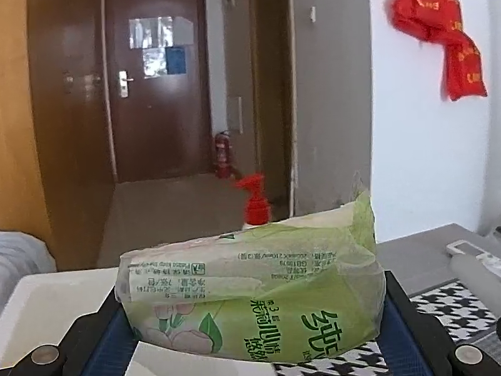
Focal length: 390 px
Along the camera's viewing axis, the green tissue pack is 9.7 cm out.
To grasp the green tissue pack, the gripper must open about 3.8 cm.
